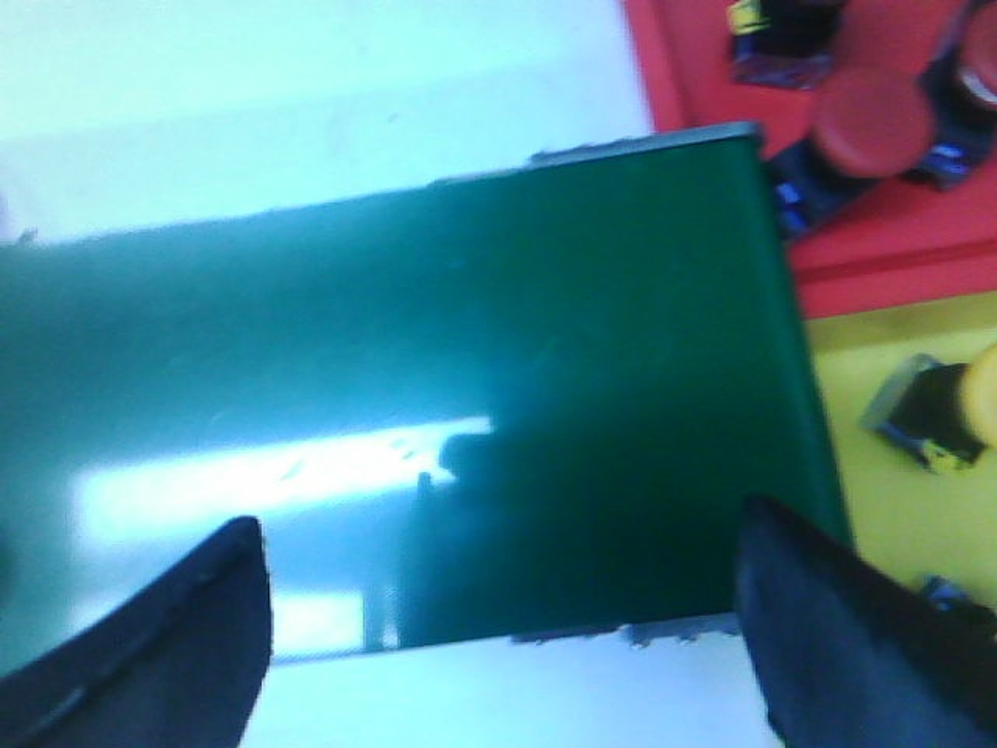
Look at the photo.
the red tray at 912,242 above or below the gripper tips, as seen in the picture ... above
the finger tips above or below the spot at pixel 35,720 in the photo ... above
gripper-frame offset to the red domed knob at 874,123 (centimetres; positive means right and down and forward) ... (11.7, -5.3, 16.0)
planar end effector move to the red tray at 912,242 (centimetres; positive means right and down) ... (16.6, -0.3)
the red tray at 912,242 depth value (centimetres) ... 31.6
